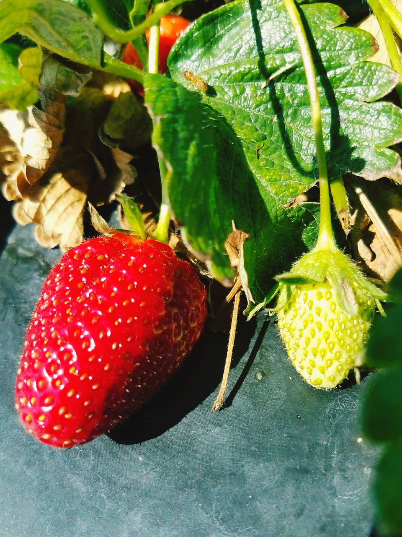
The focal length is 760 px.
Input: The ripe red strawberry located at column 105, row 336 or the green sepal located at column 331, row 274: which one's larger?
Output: The ripe red strawberry.
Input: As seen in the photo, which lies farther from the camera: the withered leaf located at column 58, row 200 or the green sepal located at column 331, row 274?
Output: The withered leaf.
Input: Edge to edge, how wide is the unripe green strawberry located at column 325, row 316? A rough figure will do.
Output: 19 millimetres.
